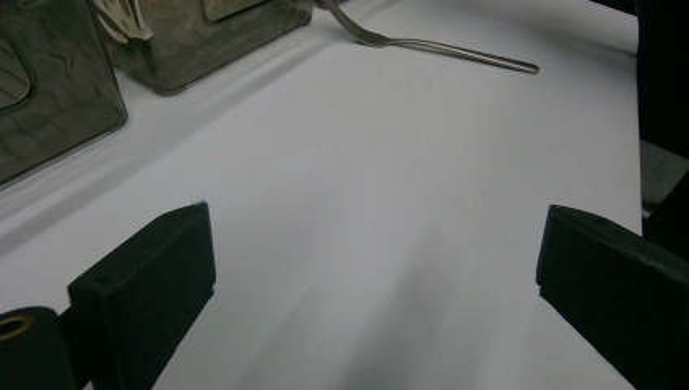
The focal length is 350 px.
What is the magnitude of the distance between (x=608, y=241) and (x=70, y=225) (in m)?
0.184

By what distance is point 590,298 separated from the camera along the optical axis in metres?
0.073

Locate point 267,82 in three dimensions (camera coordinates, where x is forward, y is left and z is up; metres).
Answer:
(0.231, 0.051, 0.074)

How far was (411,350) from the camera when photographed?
0.451 ft

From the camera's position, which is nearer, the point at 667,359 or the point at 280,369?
the point at 667,359

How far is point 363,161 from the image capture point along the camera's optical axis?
20.0 cm

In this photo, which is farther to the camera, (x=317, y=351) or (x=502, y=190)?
(x=502, y=190)

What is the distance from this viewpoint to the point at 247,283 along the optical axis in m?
0.143

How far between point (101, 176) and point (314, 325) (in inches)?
4.77

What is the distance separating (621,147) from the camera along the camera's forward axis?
0.252 meters

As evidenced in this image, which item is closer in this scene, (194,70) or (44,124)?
(44,124)

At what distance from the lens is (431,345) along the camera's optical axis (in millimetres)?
140

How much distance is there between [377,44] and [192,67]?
14.8 centimetres

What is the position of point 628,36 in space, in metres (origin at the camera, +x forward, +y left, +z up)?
(0.395, -0.319, 0.179)

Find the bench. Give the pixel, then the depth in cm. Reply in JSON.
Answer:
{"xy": [390, 177], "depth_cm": 19.5}

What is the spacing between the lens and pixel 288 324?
0.136 m

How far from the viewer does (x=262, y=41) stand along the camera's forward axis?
24.8 cm

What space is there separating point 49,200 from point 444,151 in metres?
0.202
